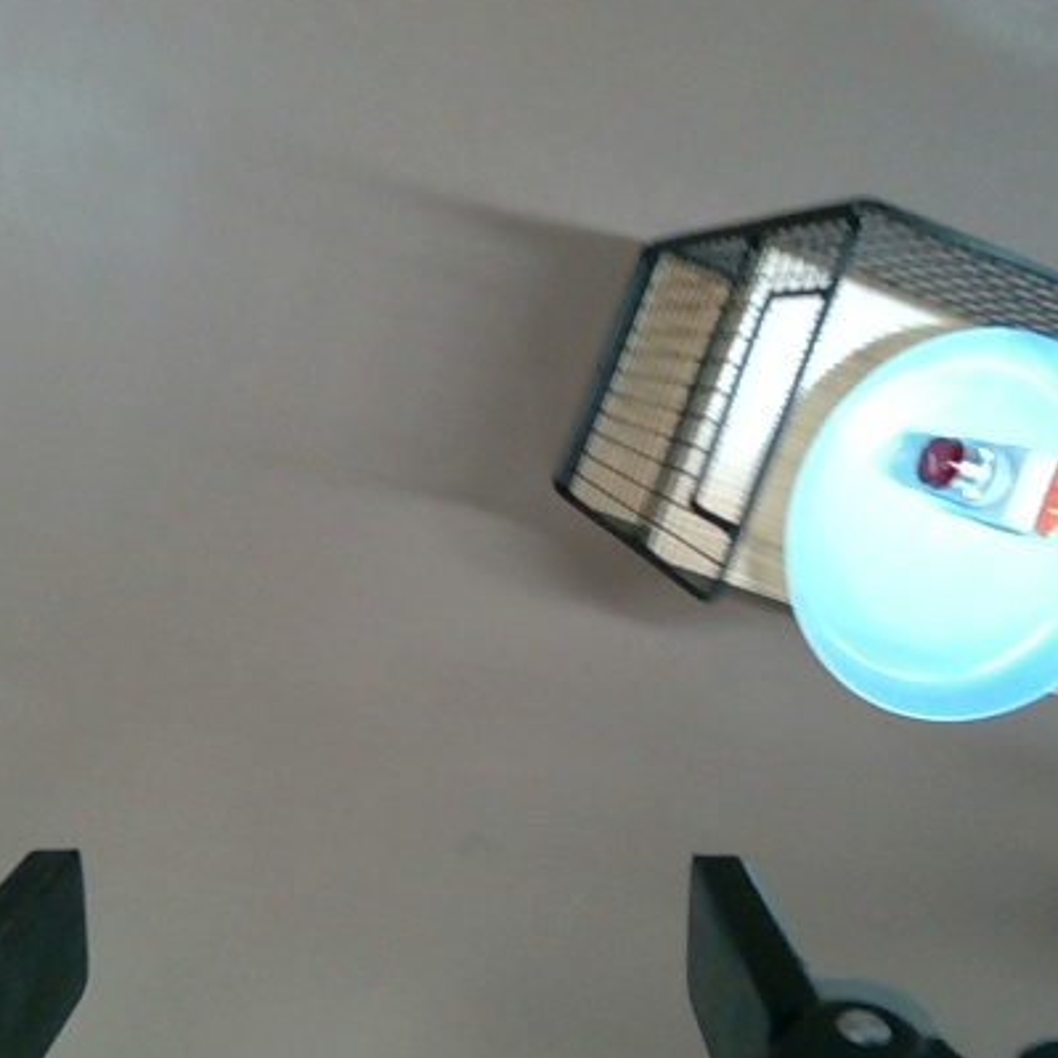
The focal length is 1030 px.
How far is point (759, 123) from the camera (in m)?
0.598
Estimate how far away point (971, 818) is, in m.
0.711
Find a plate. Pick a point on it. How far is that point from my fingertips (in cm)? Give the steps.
Where the fingertips would meet: pixel (386, 911), depth ~ 16.4 cm
Plate: pixel (953, 619), depth ~ 50.1 cm
Ahead = object depth - fingertip depth = 50.1 - 16.4 = 33.7 cm
Right of the fingertips ~ 25.6 cm
Down from the fingertips ~ -1.5 cm
Distance = sqrt(ahead**2 + right**2 + down**2) = sqrt(33.7**2 + 25.6**2 + (-1.5)**2) = 42.3 cm
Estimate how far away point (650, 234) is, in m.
0.604
